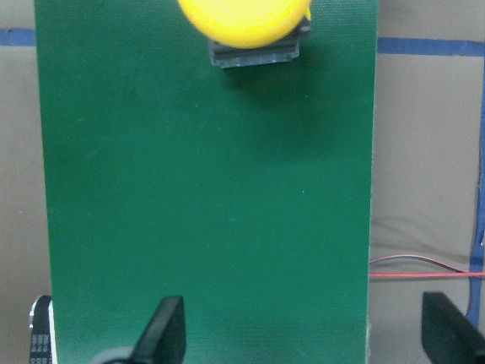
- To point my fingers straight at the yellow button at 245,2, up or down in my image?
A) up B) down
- A)
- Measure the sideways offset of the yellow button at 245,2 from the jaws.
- 1.9 centimeters to the left
